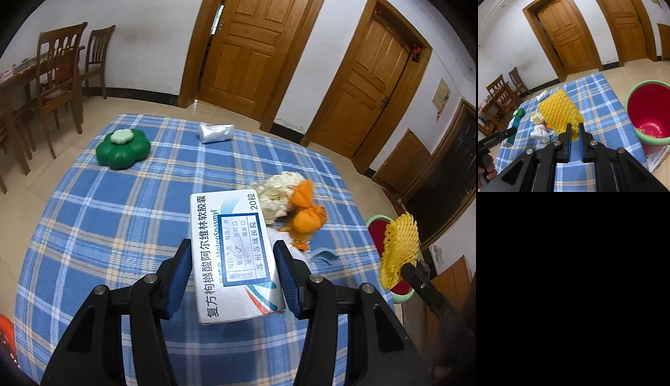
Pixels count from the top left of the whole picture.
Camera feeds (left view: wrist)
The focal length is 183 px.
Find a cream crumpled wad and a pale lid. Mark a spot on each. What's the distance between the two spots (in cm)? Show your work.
Cream crumpled wad: pixel (279, 189), depth ≈ 23.0 cm
Pale lid: pixel (122, 136), depth ≈ 23.3 cm
Difference in the image plane ≈ 24.8 cm
Depth difference = 23.3 - 23.0 = 0.3 cm
Total distance = √(difference in the image plane² + depth difference²) = √(24.8² + 0.3²) = 24.8 cm
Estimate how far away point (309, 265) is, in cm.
21.4
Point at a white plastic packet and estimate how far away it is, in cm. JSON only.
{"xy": [215, 133], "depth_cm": 33.6}
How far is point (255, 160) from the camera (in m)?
0.348
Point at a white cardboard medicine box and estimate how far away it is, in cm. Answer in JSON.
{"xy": [234, 258], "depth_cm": 10.3}
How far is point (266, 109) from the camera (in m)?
1.677
